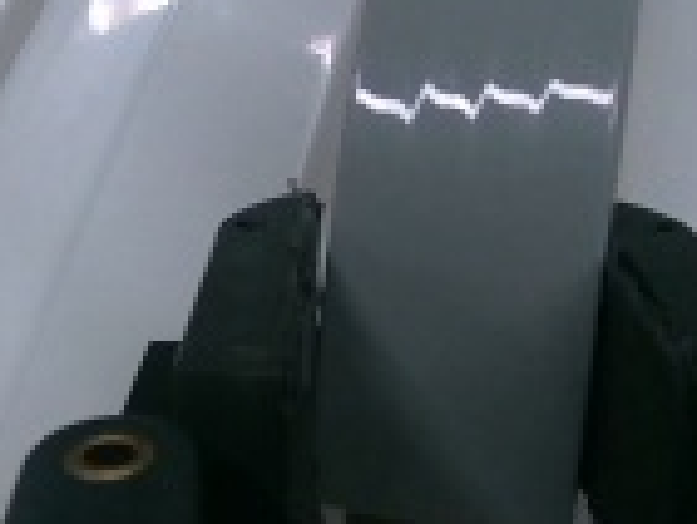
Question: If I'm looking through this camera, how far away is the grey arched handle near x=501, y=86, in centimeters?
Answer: 10.7 cm

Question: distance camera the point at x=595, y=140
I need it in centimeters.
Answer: 10.1 cm

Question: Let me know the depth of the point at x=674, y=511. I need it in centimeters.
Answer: 7.8 cm

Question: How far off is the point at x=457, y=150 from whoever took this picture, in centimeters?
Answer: 10.5 cm

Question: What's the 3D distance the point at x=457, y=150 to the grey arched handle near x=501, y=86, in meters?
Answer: 0.008 m

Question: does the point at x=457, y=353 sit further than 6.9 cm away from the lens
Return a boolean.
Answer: true

